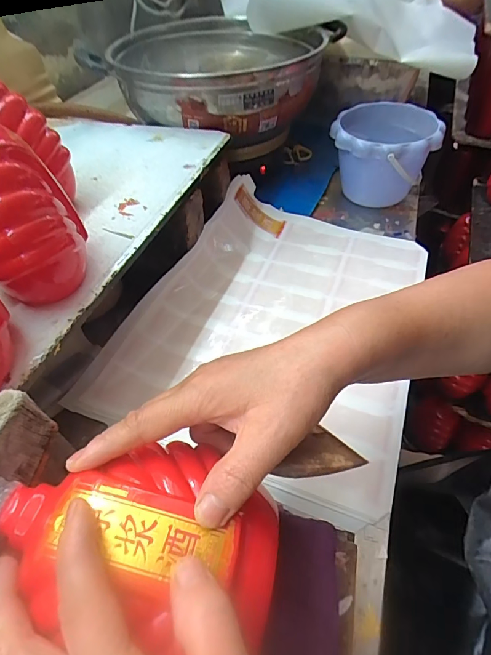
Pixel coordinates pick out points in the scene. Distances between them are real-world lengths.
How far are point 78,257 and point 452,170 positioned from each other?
1.211 m

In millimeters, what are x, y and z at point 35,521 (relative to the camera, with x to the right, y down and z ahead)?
(-114, 105, 208)

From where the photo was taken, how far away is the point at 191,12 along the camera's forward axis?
0.840m

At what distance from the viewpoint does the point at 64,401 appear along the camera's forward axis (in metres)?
0.389

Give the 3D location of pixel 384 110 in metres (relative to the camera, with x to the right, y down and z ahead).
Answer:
(0.214, -0.335, 0.596)

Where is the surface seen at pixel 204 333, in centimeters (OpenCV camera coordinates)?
(-4.8, 0.7, 45.7)

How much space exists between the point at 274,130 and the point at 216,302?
0.283m

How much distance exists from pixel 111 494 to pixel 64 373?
9.72 inches

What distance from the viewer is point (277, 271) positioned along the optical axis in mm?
529

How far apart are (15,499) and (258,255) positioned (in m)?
0.423

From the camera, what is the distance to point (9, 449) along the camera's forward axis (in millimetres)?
234

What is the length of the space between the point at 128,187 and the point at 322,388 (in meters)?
0.346

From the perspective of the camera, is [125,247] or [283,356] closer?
[283,356]

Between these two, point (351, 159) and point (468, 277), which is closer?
point (468, 277)

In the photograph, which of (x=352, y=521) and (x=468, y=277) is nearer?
(x=468, y=277)

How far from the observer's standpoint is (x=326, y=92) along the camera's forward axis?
0.708 metres

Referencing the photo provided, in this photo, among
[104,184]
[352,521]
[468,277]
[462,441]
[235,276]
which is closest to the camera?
[468,277]

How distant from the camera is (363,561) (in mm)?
304

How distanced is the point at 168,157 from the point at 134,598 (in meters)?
0.452

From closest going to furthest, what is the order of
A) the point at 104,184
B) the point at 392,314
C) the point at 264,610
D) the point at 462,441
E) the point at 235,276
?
the point at 264,610 → the point at 392,314 → the point at 104,184 → the point at 235,276 → the point at 462,441

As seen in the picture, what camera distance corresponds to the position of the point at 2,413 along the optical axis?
22.8 centimetres

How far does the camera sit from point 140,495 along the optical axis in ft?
0.657

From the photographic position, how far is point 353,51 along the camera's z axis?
67.7cm
